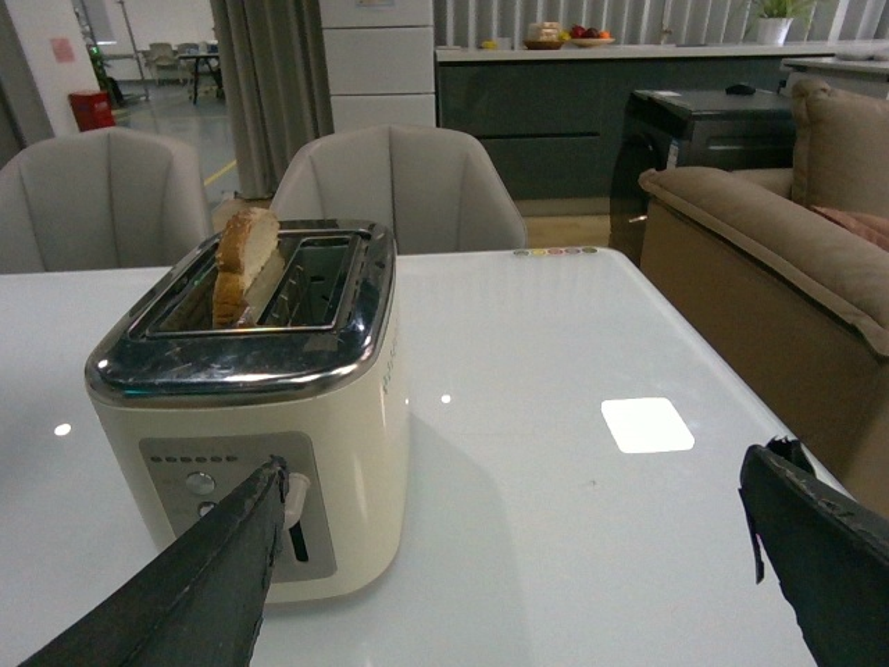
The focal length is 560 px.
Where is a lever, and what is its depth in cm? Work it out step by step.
Pixel: (295, 519)
Opposite edges: (291, 528), (300, 474)
Size in the image = sqrt((300 - 291)^2 + (528 - 474)^2) = 55 px
Actual size ≈ 2.6 cm
Distance from the camera = focal length * actual size / size in the image = 560 * 2.6 / 55 = 26.5 cm
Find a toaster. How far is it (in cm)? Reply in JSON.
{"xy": [257, 403], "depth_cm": 25.4}
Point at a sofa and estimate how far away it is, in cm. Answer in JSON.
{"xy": [750, 250], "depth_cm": 124.4}
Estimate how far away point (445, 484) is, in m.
0.458
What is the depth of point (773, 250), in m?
1.176
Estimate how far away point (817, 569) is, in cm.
8.1
